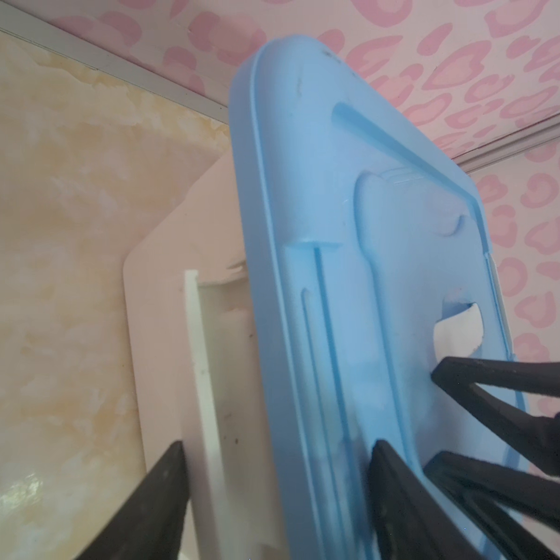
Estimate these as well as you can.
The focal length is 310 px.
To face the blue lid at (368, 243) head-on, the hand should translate 3.6 centimeters right and 4.6 centimeters up.
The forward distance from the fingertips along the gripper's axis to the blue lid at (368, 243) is 5.0 centimeters.
